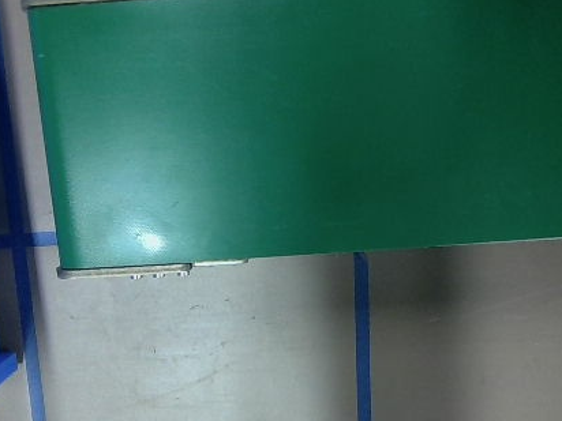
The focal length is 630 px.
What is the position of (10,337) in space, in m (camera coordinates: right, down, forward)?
(-0.194, 0.091, 0.454)

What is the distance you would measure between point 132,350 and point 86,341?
0.111 ft

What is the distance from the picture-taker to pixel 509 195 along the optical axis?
0.367 metres

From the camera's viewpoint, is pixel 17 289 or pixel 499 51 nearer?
pixel 499 51

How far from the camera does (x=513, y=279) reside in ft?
1.456

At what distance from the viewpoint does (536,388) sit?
454mm

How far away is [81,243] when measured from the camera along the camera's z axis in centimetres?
37.5

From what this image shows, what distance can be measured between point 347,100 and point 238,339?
19.3cm

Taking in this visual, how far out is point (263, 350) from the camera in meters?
0.453

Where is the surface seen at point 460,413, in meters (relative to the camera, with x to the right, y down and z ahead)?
(0.132, 0.149, 0.457)

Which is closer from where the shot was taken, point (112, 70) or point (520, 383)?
point (112, 70)

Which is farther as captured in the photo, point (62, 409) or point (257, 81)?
point (62, 409)

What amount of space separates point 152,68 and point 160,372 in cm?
22.0

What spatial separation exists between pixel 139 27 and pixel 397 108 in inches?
5.97

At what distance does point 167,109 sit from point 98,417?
0.791 ft

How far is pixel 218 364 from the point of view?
0.455 m

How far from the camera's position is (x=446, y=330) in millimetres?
449

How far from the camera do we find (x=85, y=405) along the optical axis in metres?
0.460

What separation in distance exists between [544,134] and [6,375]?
0.383 meters

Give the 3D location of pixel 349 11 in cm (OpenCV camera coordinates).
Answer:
(3.8, -11.1, 35.6)

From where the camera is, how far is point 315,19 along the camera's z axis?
1.172ft
